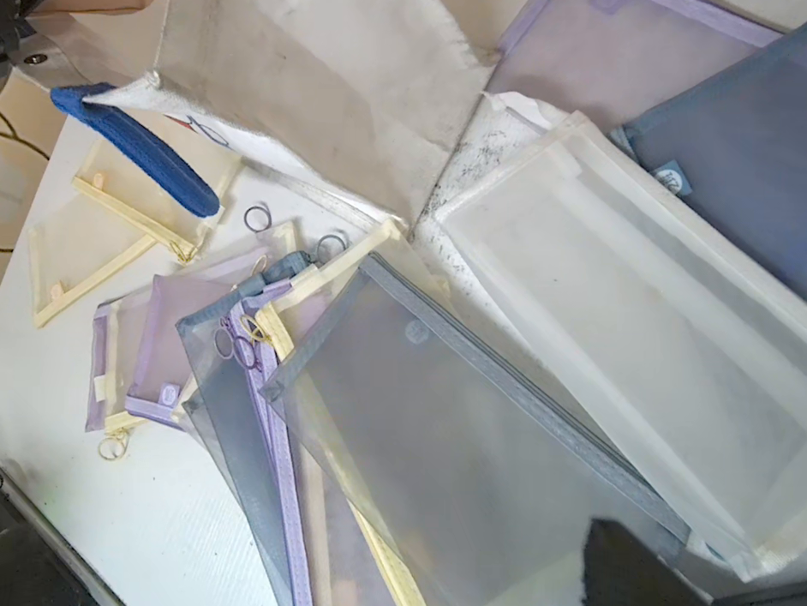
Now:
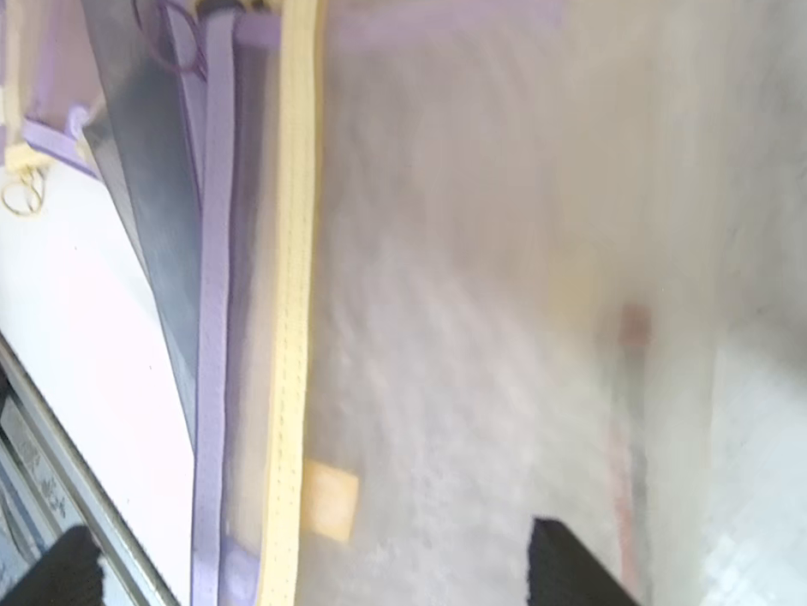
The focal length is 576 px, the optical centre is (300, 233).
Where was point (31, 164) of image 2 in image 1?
[125, 426]
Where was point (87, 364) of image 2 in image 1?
[166, 564]
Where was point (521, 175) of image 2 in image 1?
[421, 408]
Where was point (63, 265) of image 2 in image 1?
[146, 493]
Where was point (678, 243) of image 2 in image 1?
[487, 434]
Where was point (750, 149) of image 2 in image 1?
[504, 391]
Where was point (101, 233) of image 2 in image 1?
[179, 466]
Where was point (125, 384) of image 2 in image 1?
[199, 571]
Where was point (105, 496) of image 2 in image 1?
out of view
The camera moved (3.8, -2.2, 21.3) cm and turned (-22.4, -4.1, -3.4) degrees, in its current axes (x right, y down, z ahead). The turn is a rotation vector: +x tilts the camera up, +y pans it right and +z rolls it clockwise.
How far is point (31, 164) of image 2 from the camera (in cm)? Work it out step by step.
Match in image 1: (125, 426)
Lens distortion: small, but non-square pixels can throw off triangulation
Depth: about 36.2 cm
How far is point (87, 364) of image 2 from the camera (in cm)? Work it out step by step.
Match in image 1: (166, 564)
Lens distortion: small, but non-square pixels can throw off triangulation
Depth: about 32.9 cm
